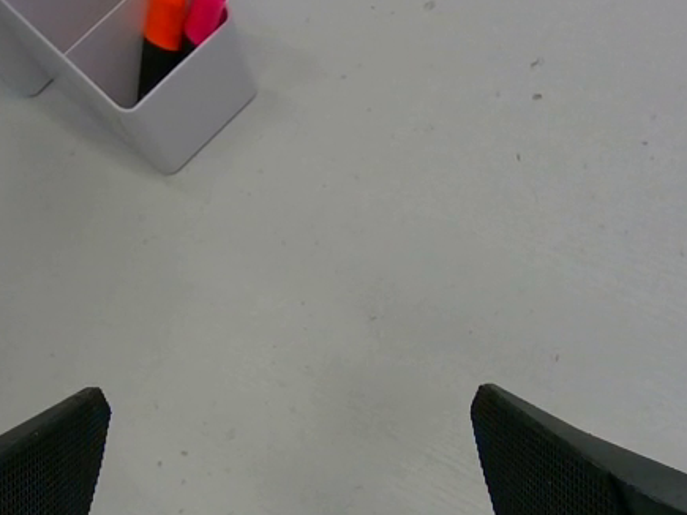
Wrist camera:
Right now, the orange highlighter located at [168, 2] is 309 mm from the gripper tips.
In the photo, the organiser located at [70, 7] is found to the left of the gripper.
Along the gripper's pointing direction, the organiser located at [70, 7] lies ahead of the fingertips by 326 mm.
